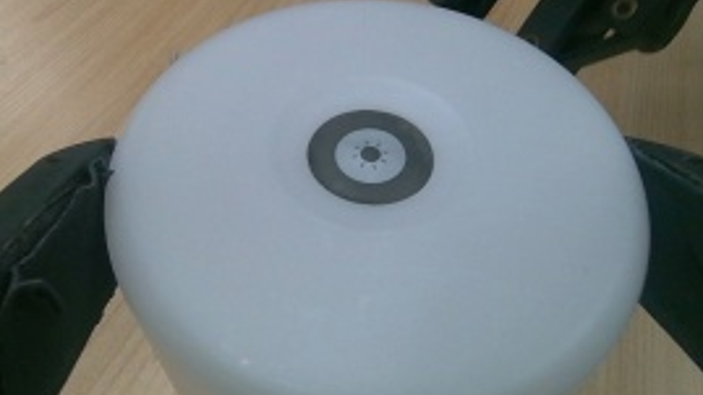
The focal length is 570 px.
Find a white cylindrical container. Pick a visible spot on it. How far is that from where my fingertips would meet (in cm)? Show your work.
Where the fingertips would meet: pixel (351, 171), depth ≈ 11.4 cm
White cylindrical container: pixel (377, 223), depth ≈ 6.9 cm
Ahead = object depth - fingertip depth = 6.9 - 11.4 = -4.5 cm
Right of the fingertips ≈ -0.1 cm
Down from the fingertips ≈ 0.3 cm
Distance = √(ahead² + right² + down²) = √((-4.5)² + (-0.1)² + 0.3²) = 4.5 cm
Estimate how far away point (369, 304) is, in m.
0.063
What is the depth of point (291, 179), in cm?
7.4
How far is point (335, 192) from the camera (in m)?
0.072
